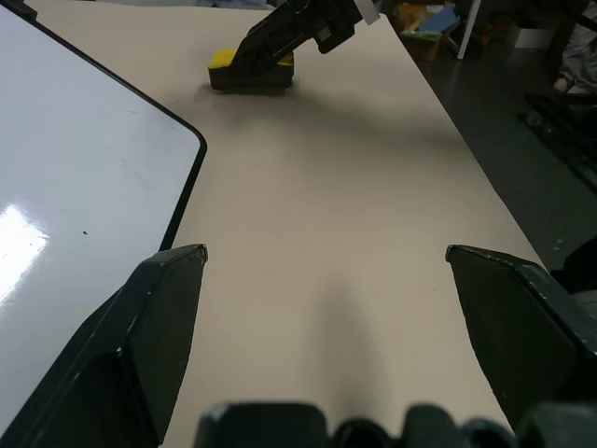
When the eraser at [223, 61] and pixel [361, 343] are compared by camera distance, the farther is the eraser at [223, 61].
Measured from the camera, pixel [337, 403] is 140 mm away.
Pixel [472, 175] is at a depth of 261 mm.
As the crow flies, pixel [337, 403] to the eraser at [223, 61] is 290 mm.
The depth of pixel [432, 127] is 309 mm.
